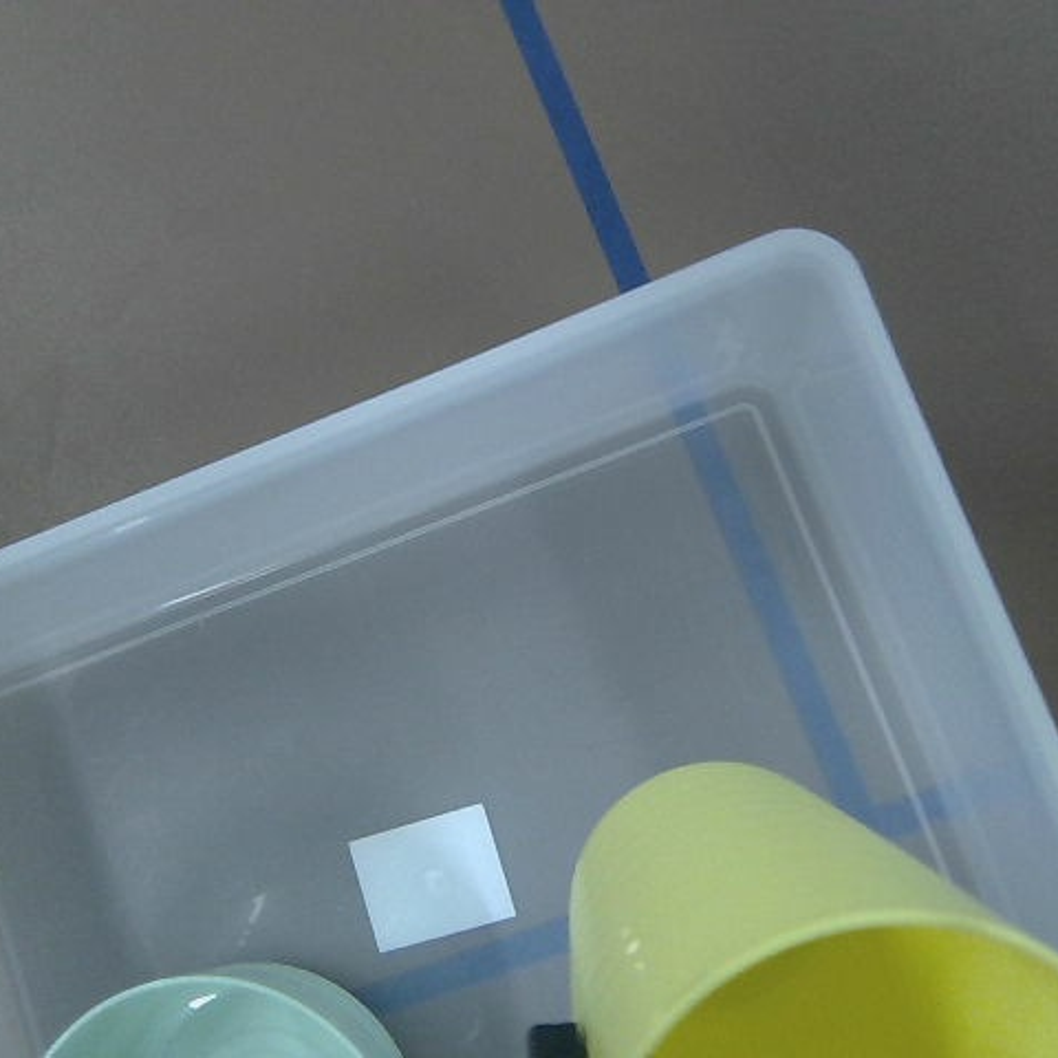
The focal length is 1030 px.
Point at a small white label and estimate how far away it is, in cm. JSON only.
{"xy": [433, 880], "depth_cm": 31.4}
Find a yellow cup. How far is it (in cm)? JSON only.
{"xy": [746, 926], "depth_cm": 13.9}
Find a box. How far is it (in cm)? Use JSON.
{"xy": [653, 538], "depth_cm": 31.2}
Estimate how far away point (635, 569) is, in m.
0.312
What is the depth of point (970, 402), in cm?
30.2
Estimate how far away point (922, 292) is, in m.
0.307
